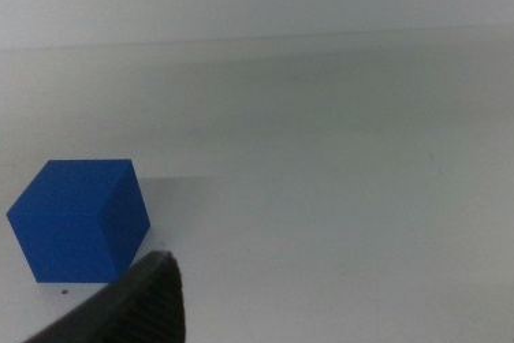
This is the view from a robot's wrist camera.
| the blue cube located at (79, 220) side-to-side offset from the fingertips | left 13.7 centimeters |
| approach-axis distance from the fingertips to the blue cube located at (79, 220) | 18.0 centimeters |
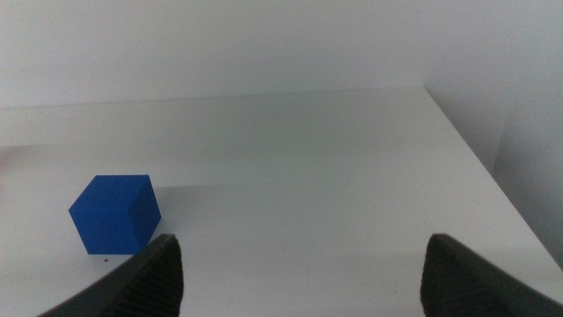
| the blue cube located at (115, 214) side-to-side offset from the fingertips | left 13.7 centimeters |
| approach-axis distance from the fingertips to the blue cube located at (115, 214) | 18.0 centimeters |
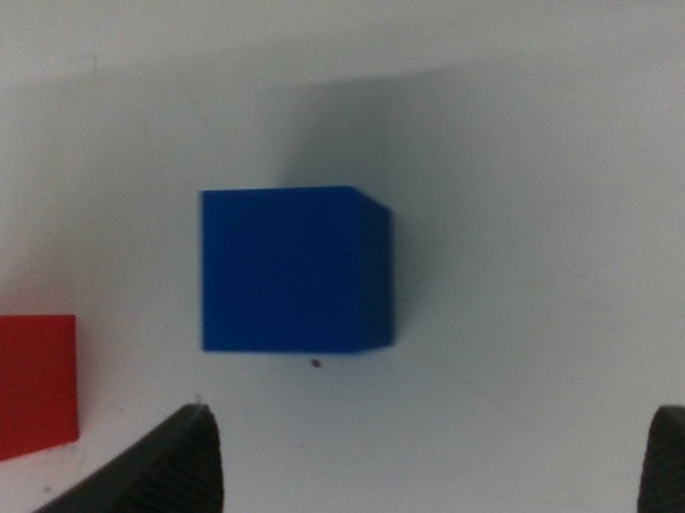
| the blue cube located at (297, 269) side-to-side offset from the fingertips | left 3.4 centimeters |
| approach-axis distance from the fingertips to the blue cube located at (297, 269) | 9.2 centimeters |
